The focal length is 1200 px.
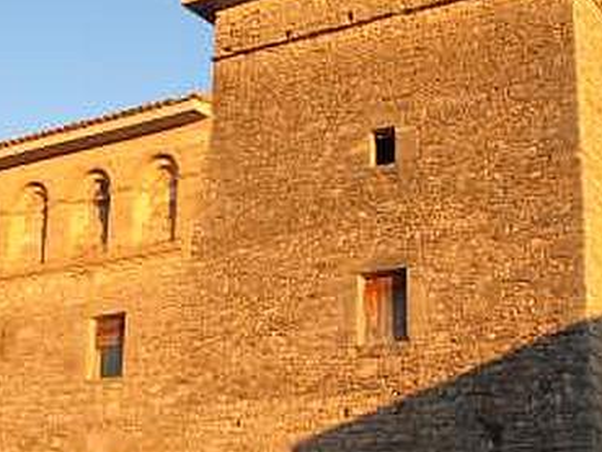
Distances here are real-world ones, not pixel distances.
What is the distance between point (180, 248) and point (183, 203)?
30.7 inches

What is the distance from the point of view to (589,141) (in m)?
16.6

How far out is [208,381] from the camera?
727 inches

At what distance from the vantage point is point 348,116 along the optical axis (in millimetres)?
18171

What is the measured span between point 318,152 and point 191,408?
14.5 ft

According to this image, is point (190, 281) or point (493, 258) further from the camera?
point (190, 281)

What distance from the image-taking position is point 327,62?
61.2ft

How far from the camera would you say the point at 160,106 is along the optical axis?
65.7 ft

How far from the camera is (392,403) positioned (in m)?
16.5

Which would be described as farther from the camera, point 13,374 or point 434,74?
point 13,374

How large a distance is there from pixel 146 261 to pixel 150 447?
3.08m

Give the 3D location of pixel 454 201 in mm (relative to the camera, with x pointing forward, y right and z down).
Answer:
(16819, 2159, -343)

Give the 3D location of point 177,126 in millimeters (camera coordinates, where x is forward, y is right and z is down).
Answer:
(20072, -2066, -1655)

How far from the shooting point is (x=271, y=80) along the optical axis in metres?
19.2

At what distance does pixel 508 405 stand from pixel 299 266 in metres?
4.03

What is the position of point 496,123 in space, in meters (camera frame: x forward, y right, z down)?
(16.84, 2.75, -1.44)

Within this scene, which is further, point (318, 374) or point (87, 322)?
point (87, 322)

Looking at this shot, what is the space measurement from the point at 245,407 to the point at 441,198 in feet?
14.1

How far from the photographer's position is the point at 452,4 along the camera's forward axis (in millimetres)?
17678

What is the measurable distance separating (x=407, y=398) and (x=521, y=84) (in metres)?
4.68

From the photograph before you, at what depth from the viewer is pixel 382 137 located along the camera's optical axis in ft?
58.9
